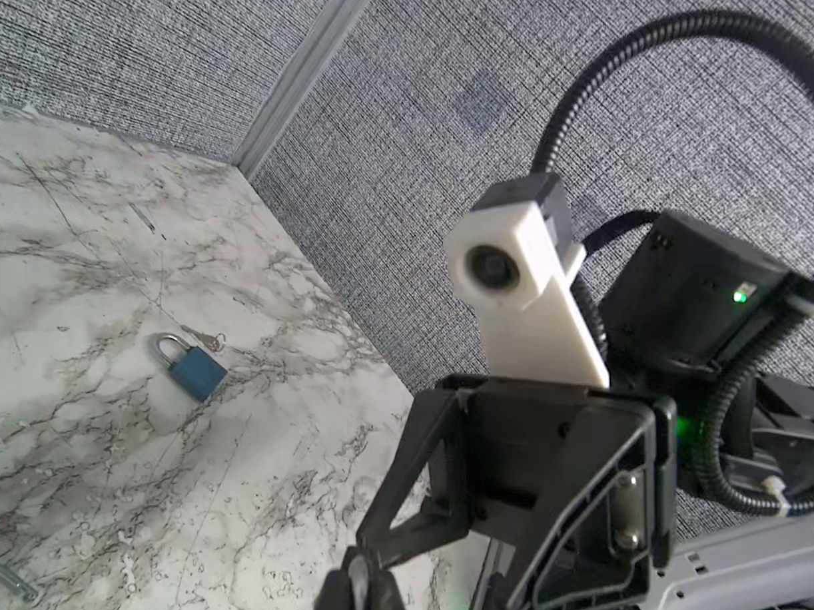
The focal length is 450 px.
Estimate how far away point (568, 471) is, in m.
0.147
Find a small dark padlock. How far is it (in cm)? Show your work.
Pixel: (196, 371)
Edge pixels: (156, 336), (214, 388)
Span in pixels = sqrt((214 - 156)^2 + (388 - 336)^2) = 78 px
True span ≈ 7.5 cm
Depth = focal length * true span / span in pixels = 450 * 7.5 / 78 = 43.3 cm
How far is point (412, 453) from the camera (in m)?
0.181
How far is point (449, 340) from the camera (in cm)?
75.3
